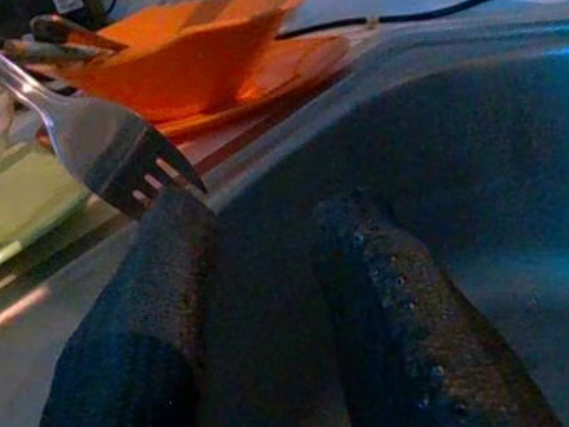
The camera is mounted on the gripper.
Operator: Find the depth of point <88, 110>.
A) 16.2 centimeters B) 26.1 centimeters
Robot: A) 16.2 centimeters
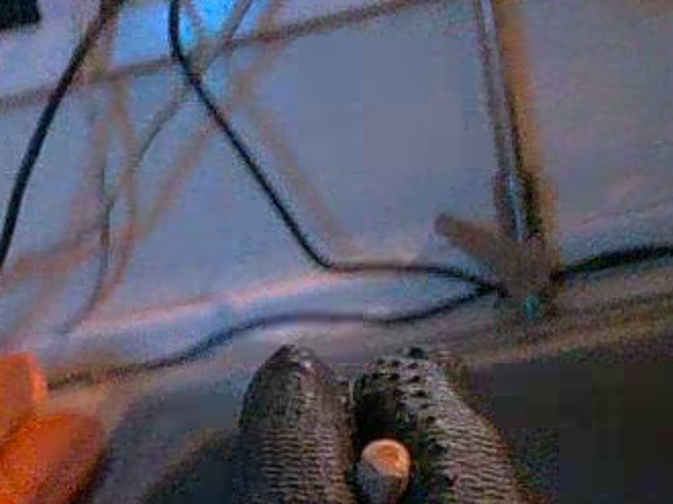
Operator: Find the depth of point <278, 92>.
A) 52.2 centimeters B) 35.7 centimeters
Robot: A) 52.2 centimeters
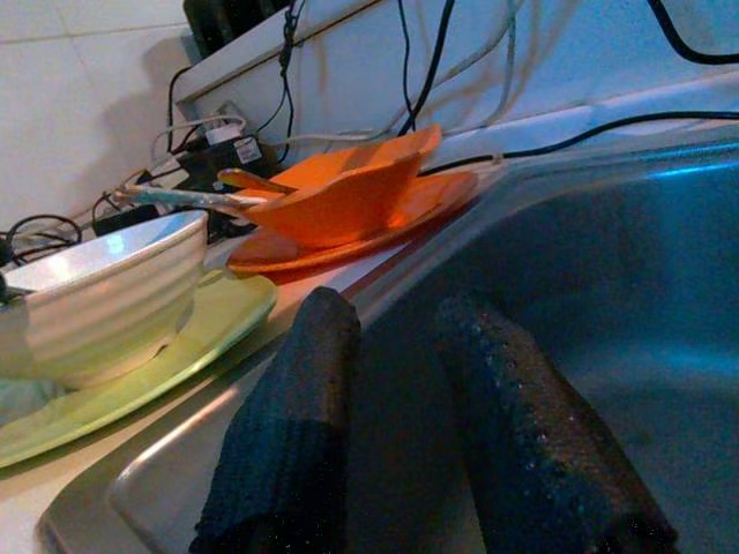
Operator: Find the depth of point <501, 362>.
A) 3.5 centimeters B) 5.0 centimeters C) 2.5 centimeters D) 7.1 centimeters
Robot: D) 7.1 centimeters
